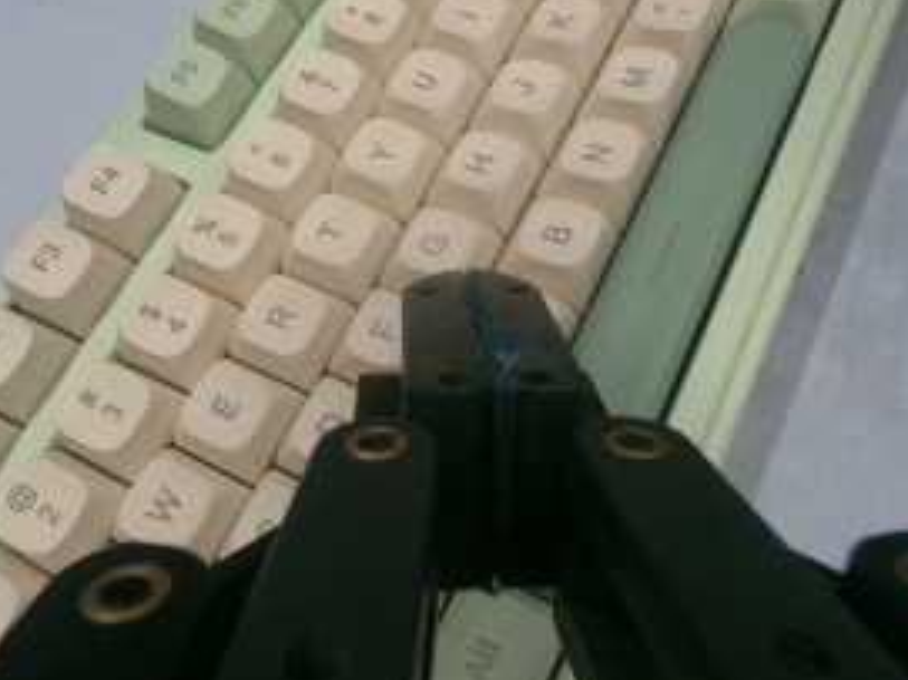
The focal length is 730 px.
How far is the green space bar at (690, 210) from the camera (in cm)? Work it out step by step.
True size ≈ 1.7 cm
Edge pixels: (649, 192), (738, 232)
Apparent size = √((738 − 649)² + (232 − 192)²) = 98 px
Distance from the camera = focal length × true size ÷ apparent size = 730 × 1.7 ÷ 98 = 12.7 cm
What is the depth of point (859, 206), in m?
0.150
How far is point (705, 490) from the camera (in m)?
0.070
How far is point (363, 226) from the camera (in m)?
0.133
